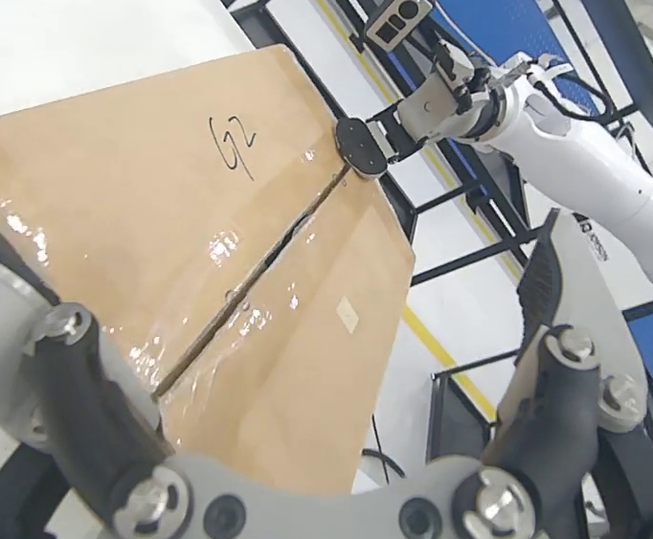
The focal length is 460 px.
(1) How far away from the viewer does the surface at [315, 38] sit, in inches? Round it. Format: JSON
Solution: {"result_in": 96}
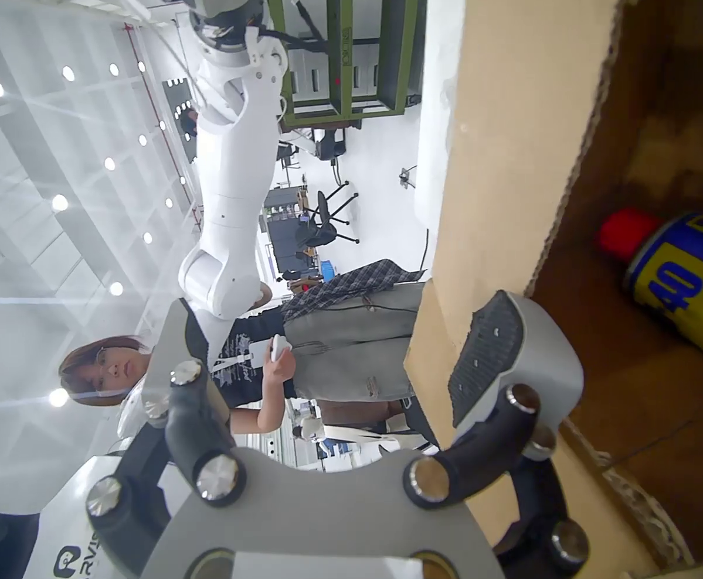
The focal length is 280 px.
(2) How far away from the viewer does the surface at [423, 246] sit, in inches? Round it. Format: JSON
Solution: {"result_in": 76}
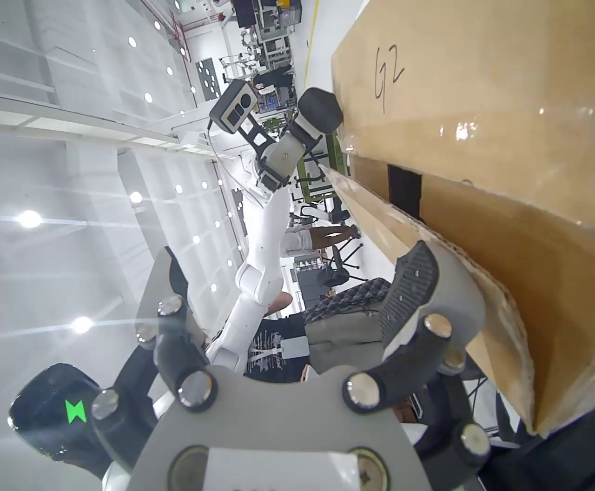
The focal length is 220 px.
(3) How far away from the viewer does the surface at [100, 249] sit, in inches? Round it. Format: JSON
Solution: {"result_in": 150}
